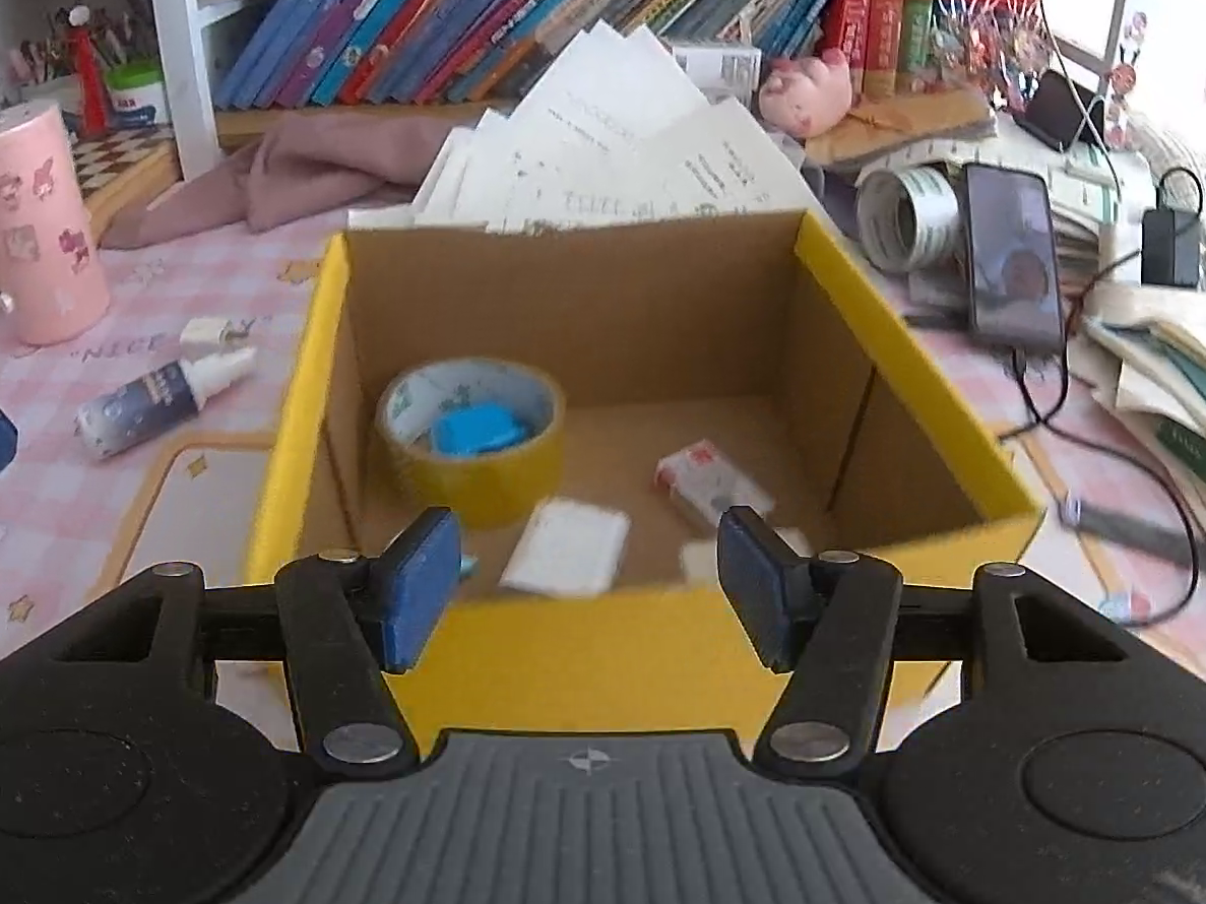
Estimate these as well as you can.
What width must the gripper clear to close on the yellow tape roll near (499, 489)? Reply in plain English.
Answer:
8 cm or so.
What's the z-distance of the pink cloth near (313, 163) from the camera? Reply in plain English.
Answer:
The pink cloth near (313, 163) sits about 62 cm away.
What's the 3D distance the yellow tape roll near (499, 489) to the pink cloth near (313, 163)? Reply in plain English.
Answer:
That's roughly 41 cm.
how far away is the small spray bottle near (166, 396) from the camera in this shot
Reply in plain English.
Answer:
Approximately 38 cm.
